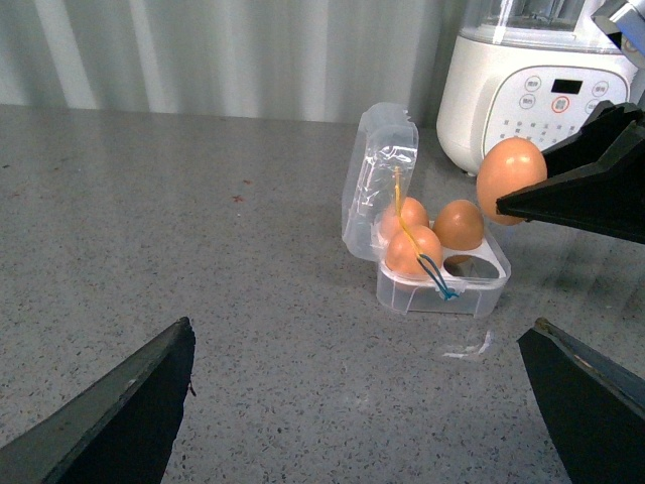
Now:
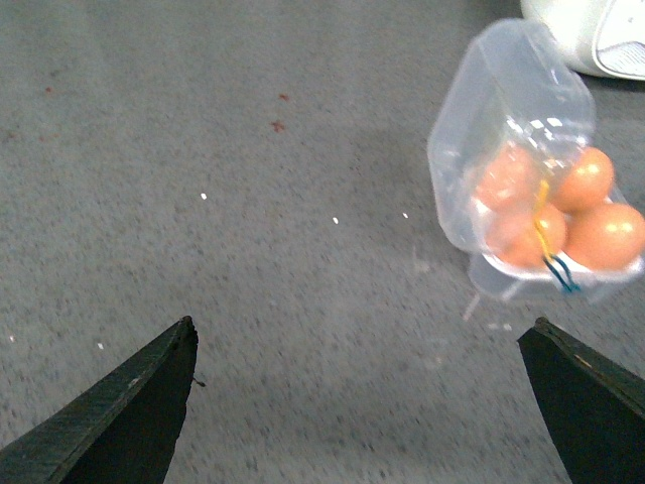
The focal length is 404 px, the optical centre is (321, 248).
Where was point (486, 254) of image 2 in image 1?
[382, 267]
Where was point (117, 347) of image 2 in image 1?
[66, 333]
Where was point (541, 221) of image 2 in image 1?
[419, 238]
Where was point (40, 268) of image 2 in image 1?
[15, 279]
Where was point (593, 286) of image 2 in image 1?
[468, 294]
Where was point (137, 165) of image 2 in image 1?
[116, 217]
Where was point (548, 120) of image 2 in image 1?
[393, 147]
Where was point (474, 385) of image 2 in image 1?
[369, 368]
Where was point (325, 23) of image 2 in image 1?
[289, 141]
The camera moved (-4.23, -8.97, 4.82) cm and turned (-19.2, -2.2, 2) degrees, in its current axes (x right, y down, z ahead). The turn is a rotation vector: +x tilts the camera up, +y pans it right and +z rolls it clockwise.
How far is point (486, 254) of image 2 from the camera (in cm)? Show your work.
In image 1: (382, 267)
Lens distortion: small
With the camera's turn undone = (382, 267) rotated by (19.2, 2.2, -2) degrees = (399, 125)
Parallax in y = 125 − 254 = -129 px
Pixels from centre = 125 − 248 = -123 px
Depth = (focal length × move down − pixels from centre × move ahead) ÷ parallax = (404 × (-8.97) − (-123) × 4.82) ÷ (-129) = (-3623.88 − (-592.86)) ÷ (-129) = -3031.02 ÷ (-129) = 23.5 cm
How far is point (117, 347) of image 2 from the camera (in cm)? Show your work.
In image 1: (66, 333)
Lens distortion: small
With the camera's turn undone = (66, 333) rotated by (19.2, 2.2, -2) degrees = (92, 204)
Parallax in y = 204 − 347 = -143 px
Pixels from centre = 204 − 248 = -44 px
Depth = (focal length × move down − pixels from centre × move ahead) ÷ parallax = (404 × (-8.97) − (-44) × 4.82) ÷ (-143) = (-3623.88 − (-212.08)) ÷ (-143) = -3411.8 ÷ (-143) = 23.9 cm
